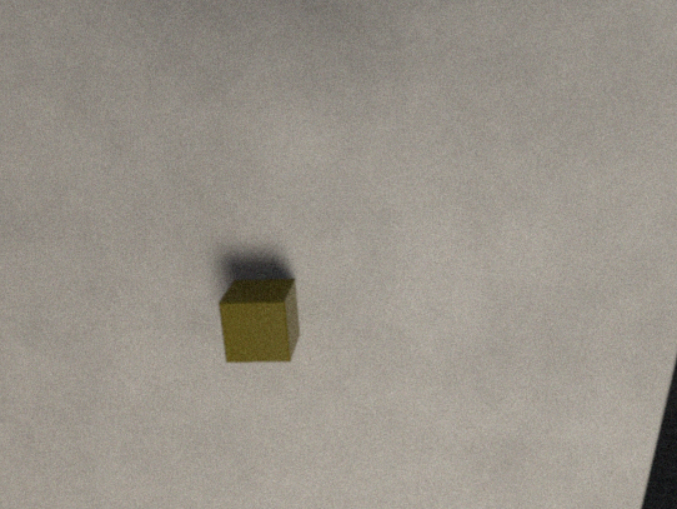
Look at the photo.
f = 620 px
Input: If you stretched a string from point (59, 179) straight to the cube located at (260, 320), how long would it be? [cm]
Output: About 11.9 centimetres.
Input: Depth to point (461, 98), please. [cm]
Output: The camera is 26.8 centimetres from point (461, 98).
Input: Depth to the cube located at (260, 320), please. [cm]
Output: Somewhere near 27.7 centimetres.
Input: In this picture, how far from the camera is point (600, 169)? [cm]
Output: Point (600, 169) sits about 27.2 centimetres away.
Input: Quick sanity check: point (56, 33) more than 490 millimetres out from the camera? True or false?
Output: false
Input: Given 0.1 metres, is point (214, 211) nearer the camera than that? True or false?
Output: false
